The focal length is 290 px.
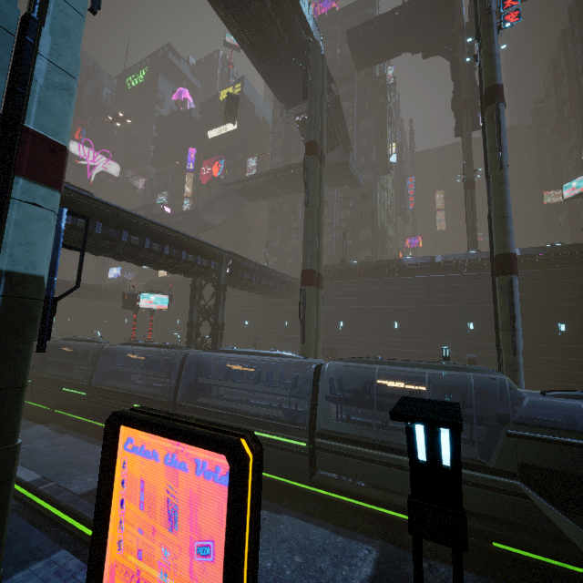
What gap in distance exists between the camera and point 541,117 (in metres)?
69.9

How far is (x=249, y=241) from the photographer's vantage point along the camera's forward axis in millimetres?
55656

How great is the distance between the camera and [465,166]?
3000cm

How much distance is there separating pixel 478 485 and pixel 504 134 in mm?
15850

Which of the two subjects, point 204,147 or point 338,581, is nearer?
point 338,581

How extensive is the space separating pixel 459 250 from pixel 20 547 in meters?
90.8

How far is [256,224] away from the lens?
60.3 m

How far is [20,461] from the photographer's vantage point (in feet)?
50.5

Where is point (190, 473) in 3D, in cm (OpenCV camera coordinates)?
(-510, 921, 1477)

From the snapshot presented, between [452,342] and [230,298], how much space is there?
83.9 feet

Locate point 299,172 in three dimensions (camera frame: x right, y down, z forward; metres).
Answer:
(0.99, -15.14, 37.12)

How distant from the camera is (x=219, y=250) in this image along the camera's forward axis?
22.2 m

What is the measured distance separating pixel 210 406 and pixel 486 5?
27759mm

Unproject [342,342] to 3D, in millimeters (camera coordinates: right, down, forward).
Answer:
(5341, 5341, 30250)

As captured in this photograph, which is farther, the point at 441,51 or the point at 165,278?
the point at 165,278

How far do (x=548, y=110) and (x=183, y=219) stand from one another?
267 ft

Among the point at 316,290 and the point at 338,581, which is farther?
the point at 316,290

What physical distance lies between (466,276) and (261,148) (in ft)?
176

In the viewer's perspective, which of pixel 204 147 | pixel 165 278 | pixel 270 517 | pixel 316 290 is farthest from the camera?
pixel 204 147

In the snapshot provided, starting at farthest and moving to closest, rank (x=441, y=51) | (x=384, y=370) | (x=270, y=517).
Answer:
(x=441, y=51), (x=384, y=370), (x=270, y=517)

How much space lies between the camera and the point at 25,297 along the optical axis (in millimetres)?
6086

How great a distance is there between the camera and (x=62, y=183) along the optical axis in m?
6.83

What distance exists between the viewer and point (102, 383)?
67.0 feet
